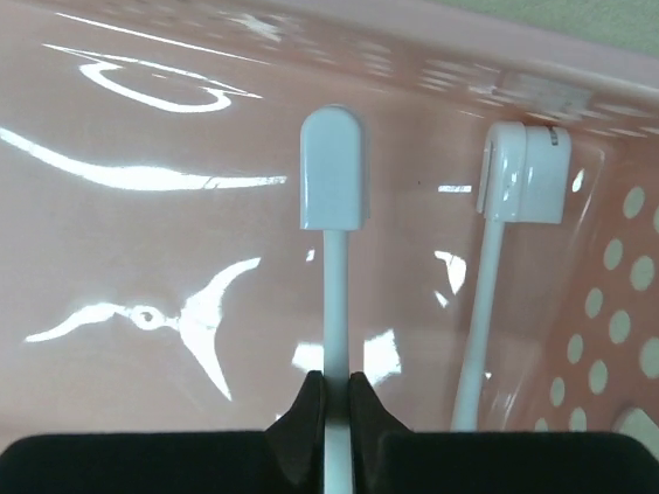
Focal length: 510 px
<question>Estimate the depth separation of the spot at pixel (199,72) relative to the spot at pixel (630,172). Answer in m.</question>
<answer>Approximately 0.022 m.</answer>
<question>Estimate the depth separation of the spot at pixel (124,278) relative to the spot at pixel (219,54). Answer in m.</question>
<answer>Approximately 0.025 m.</answer>
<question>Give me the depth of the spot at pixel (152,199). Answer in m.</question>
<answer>Approximately 0.170 m.</answer>
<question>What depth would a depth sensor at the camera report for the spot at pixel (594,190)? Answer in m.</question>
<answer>Approximately 0.148 m.</answer>
